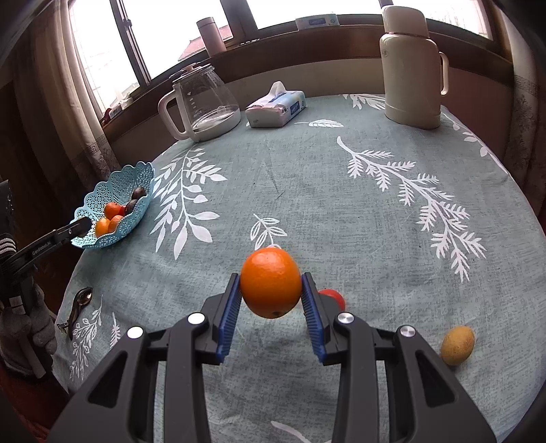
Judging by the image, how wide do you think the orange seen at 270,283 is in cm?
3.3 centimeters
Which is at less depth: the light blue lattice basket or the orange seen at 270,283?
the orange
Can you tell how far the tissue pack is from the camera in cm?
38.3 centimeters
